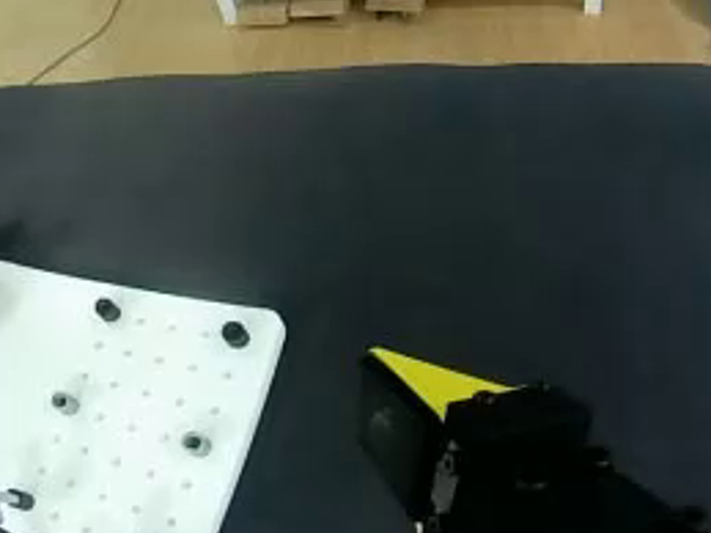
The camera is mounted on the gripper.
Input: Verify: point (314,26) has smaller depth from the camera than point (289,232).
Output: no
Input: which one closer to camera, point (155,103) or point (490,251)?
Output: point (490,251)
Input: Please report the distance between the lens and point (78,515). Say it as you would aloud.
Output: twenty-five centimetres
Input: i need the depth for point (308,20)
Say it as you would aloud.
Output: one hundred sixty-six centimetres
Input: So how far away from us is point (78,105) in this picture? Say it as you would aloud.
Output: forty-three centimetres
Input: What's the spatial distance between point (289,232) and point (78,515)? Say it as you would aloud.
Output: nineteen centimetres
